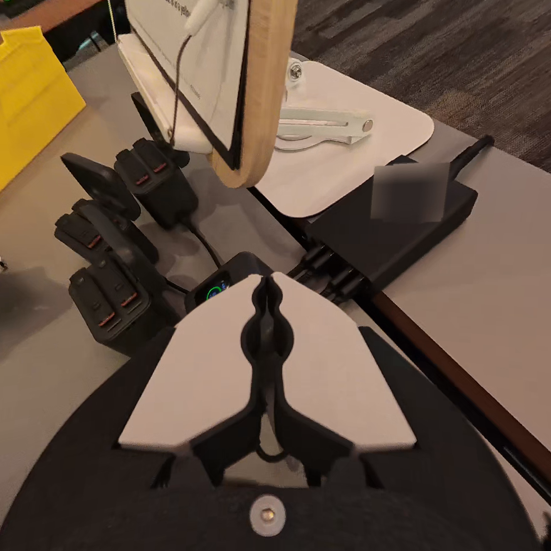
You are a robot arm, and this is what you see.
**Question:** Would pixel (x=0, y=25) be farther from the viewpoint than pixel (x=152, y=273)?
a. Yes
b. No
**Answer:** a.

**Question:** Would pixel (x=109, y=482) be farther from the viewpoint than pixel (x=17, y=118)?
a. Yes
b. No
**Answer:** b.

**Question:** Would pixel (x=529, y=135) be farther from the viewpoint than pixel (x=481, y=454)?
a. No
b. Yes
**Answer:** b.

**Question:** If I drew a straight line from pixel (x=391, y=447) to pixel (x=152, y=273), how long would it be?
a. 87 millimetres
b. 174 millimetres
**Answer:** b.

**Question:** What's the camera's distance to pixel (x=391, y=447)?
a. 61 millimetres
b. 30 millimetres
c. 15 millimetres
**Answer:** a.

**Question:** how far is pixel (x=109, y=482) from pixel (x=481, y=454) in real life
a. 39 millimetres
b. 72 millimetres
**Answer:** b.

